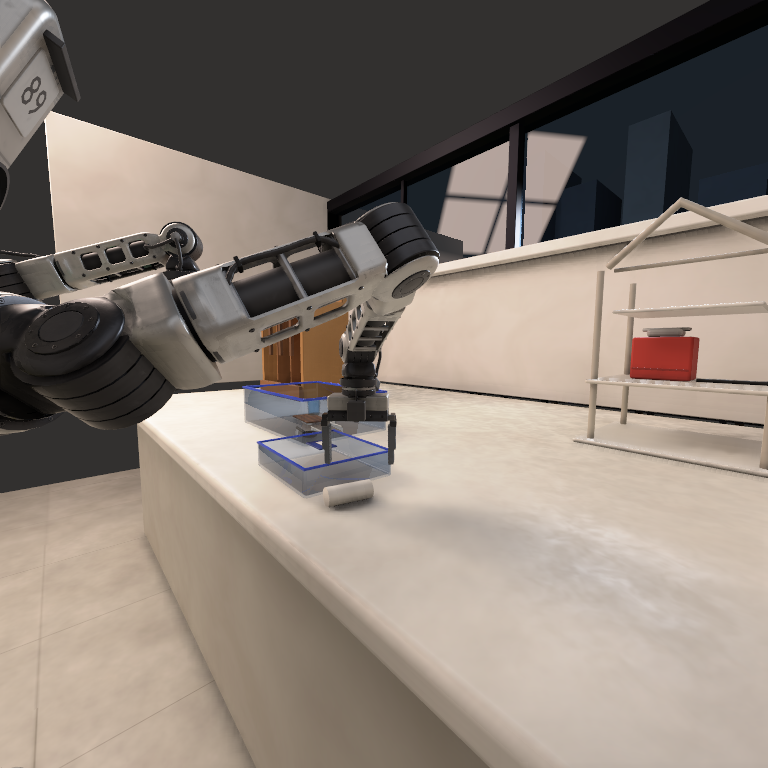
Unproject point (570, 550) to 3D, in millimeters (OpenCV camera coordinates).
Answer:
(273, 244, 538)

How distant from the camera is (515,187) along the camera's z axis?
2.097 meters

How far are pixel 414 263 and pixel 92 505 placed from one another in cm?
304.9

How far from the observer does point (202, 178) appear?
273.7cm

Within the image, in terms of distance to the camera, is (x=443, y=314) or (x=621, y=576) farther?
(x=443, y=314)

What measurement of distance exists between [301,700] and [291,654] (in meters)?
0.080

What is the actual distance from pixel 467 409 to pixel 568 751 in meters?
1.497

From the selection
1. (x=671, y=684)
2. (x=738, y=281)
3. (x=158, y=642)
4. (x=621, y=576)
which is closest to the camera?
(x=671, y=684)

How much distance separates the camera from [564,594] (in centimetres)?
44.3

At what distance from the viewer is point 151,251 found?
2.130ft

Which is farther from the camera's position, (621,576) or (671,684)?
(621,576)

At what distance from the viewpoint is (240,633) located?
95.0 cm

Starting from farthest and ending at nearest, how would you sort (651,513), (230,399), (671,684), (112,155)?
(112,155)
(230,399)
(651,513)
(671,684)

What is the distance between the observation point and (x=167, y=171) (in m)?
2.587

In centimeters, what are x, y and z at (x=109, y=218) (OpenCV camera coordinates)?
(-178.6, -107.7, 239.6)

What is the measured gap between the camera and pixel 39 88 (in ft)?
1.210

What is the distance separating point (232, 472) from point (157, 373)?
0.605 metres

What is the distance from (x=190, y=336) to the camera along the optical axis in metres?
0.299

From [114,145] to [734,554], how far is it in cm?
342.0

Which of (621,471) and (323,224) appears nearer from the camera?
(621,471)

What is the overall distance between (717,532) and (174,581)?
5.918 ft

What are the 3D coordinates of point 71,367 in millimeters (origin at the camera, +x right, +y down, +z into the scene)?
(-226, -12, 267)

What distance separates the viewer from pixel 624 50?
64.80 inches
